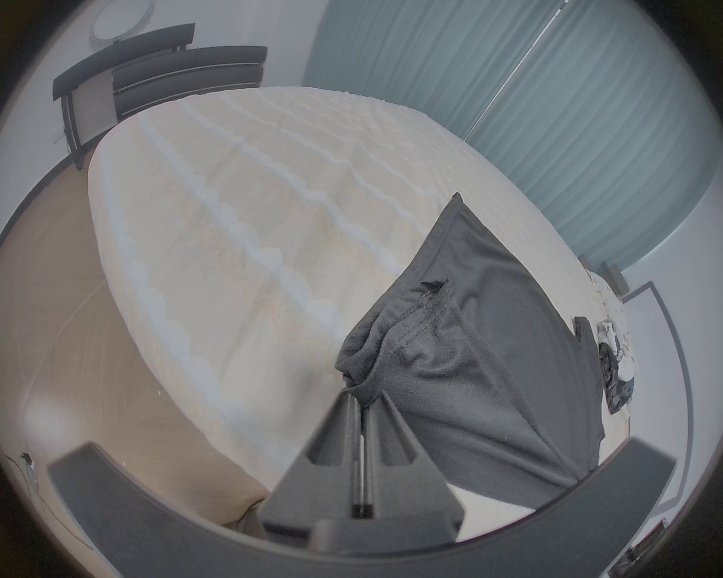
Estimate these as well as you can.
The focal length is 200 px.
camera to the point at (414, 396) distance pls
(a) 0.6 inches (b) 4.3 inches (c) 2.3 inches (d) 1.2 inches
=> b
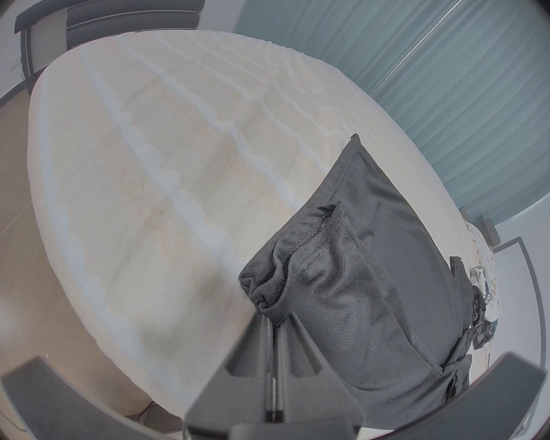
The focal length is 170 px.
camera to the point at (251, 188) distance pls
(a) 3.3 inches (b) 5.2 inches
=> b
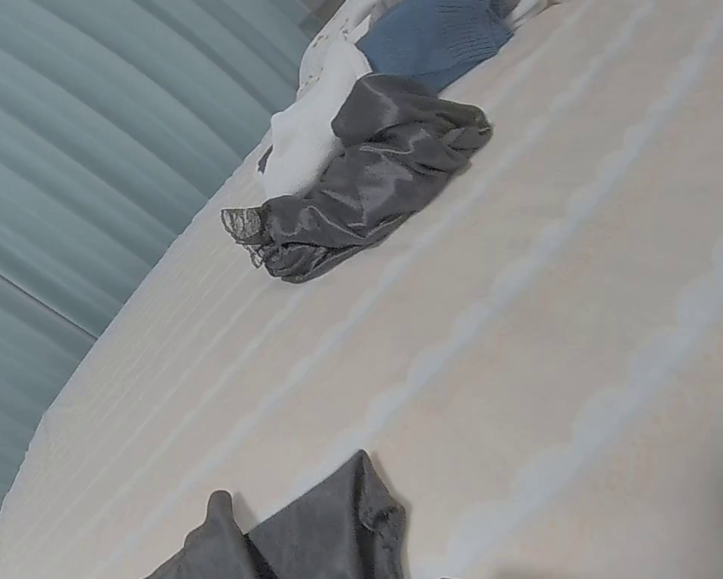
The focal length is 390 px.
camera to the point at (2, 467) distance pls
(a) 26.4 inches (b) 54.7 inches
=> b
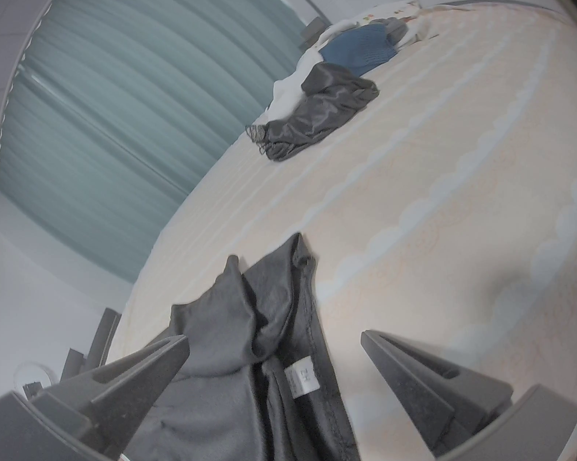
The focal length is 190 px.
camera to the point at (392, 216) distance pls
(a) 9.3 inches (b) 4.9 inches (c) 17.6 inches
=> b
